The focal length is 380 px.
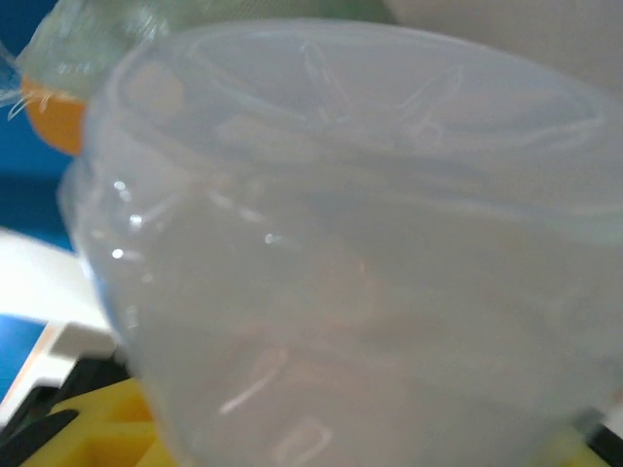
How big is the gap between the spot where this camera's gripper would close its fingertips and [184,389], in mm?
33

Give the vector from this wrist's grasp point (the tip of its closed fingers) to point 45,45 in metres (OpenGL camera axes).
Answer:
(-0.172, 0.156, -0.151)

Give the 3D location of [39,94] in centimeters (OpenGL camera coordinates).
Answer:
(-39.7, 20.4, -55.6)

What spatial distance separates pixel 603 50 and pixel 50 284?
762 millimetres

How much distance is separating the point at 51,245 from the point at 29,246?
2.8 cm

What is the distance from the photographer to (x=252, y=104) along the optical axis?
7.22 inches

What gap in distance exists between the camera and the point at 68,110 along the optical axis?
580mm

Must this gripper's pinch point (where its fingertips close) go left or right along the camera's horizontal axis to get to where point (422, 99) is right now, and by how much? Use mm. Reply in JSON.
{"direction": "right", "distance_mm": 58}

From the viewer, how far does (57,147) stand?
58.3cm

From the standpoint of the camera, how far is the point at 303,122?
0.625 ft

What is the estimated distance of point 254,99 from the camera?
7.25 inches

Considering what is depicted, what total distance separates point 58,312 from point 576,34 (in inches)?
30.72

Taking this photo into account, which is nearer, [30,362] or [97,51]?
[97,51]

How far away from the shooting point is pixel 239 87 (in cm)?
18.3

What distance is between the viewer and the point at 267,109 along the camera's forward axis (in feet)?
0.61

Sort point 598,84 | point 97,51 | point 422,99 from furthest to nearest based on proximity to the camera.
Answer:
point 598,84 → point 97,51 → point 422,99

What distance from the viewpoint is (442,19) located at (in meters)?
0.43

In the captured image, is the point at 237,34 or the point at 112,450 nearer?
the point at 112,450

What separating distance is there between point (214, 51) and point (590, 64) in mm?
276

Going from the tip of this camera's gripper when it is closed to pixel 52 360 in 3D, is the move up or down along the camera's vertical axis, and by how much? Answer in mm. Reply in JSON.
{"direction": "down", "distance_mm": 187}

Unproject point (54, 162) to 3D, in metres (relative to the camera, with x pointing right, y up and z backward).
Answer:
(-0.395, 0.109, -0.586)

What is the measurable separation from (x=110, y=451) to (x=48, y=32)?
0.893ft

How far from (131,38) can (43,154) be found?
1.469ft

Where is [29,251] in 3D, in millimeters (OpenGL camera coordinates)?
(-441, -28, -597)

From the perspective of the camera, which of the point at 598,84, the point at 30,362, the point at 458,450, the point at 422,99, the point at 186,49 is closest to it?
the point at 458,450

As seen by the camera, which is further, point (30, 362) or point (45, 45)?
point (30, 362)

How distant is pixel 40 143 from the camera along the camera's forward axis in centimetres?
57.1
